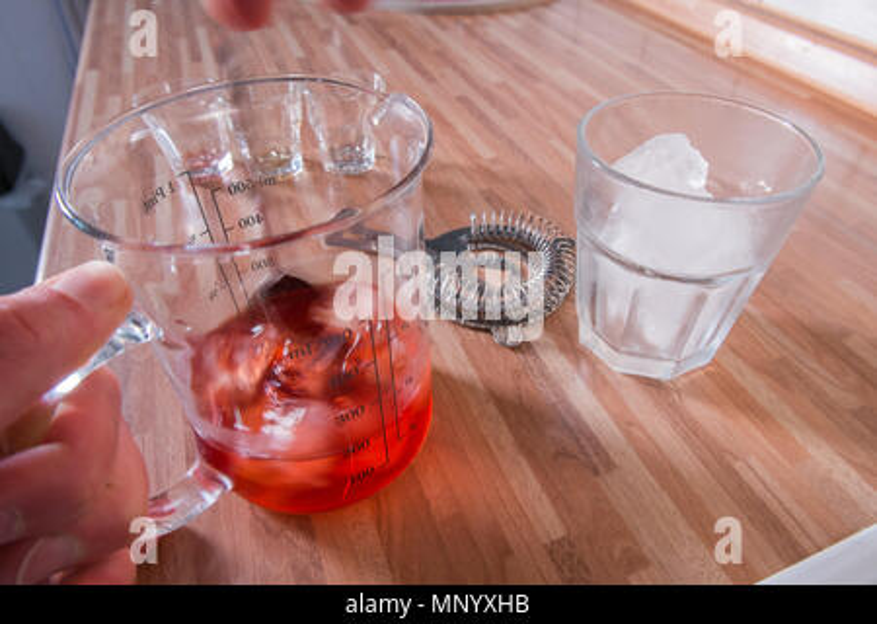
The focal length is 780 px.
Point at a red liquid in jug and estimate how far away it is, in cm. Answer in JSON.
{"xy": [310, 400], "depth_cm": 25.3}
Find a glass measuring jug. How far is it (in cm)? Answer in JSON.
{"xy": [264, 283], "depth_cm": 27.5}
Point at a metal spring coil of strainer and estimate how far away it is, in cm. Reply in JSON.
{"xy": [499, 244], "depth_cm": 36.4}
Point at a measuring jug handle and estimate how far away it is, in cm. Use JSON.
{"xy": [197, 472], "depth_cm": 24.6}
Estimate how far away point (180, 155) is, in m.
0.281
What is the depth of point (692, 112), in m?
0.320
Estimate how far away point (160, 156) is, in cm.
27.3
